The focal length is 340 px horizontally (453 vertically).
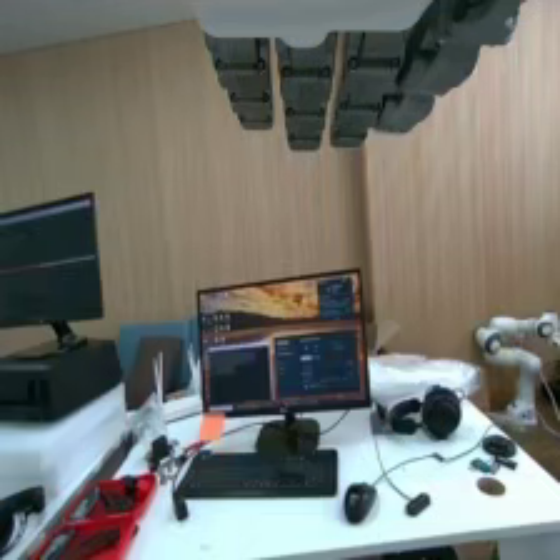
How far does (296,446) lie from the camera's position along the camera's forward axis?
103.7cm

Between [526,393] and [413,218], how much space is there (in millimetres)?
1203

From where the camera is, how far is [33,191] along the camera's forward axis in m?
2.768

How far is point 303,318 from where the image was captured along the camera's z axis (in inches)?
42.42

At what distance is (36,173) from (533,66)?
3.880 m

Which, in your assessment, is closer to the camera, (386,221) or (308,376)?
(308,376)

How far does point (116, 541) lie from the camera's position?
0.791m

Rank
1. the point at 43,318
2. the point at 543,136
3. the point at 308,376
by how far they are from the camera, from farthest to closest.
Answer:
the point at 543,136 > the point at 43,318 > the point at 308,376

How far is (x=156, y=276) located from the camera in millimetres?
2765

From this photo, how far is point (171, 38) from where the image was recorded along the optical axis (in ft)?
8.772

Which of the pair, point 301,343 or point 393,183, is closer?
point 301,343

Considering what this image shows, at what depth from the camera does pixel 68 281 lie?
3.881 ft

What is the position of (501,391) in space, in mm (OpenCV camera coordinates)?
(1686, 657, 2631)

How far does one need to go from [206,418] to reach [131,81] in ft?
7.896

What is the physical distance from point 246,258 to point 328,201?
735 millimetres

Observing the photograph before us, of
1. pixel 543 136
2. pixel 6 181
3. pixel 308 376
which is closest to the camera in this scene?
pixel 308 376

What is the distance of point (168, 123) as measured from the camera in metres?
2.710

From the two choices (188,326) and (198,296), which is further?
(188,326)

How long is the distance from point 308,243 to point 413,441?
1813 mm

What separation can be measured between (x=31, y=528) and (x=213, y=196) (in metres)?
2.087

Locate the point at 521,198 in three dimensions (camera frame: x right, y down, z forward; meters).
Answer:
(1.771, -0.450, 2.530)

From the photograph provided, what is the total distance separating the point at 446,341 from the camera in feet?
8.486

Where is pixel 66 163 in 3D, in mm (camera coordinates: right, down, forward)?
(-1760, -702, 2750)
